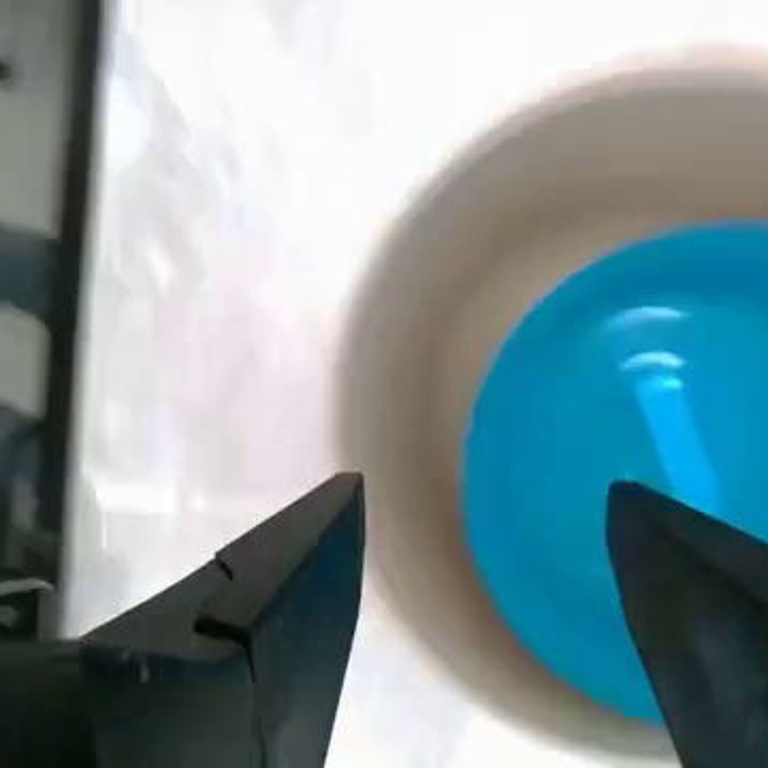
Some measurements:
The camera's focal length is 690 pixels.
In camera coordinates, the blue bowl at (730, 461) has a depth of 200 millimeters.
The TCP must translate sideways to align with the blue bowl at (730, 461), by 79 millimeters right.
